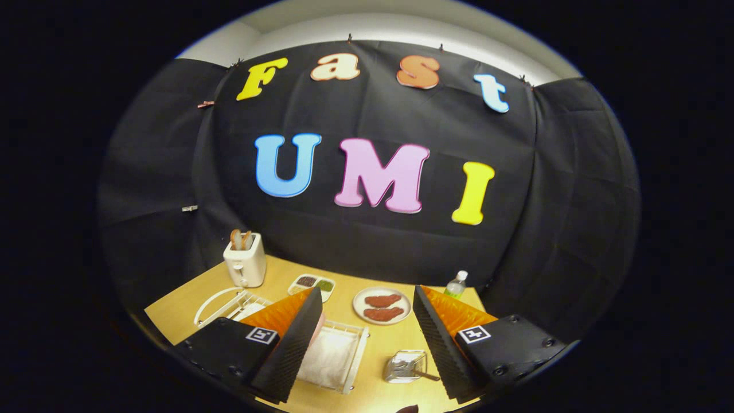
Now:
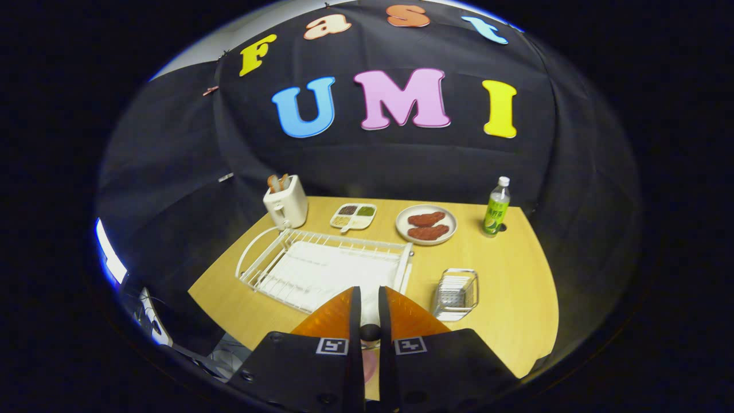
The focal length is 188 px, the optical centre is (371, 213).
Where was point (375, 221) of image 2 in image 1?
[333, 297]
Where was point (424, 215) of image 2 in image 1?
[380, 296]
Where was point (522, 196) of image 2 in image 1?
[477, 274]
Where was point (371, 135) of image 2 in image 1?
[342, 210]
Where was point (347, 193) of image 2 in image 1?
[307, 260]
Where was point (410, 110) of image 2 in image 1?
[385, 192]
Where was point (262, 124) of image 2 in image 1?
[240, 166]
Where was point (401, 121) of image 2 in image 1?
[374, 202]
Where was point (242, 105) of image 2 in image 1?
[227, 138]
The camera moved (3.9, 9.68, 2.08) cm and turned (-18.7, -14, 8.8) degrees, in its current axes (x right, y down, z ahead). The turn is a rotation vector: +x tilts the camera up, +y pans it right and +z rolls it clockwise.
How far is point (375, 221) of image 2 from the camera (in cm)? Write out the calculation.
Match in image 1: (333, 297)
Lens distortion: too large to triangulate
Estimated depth ≈ 63.6 cm
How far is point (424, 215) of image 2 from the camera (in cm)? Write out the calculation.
Match in image 1: (380, 296)
Lens distortion: too large to triangulate
Estimated depth ≈ 60.7 cm
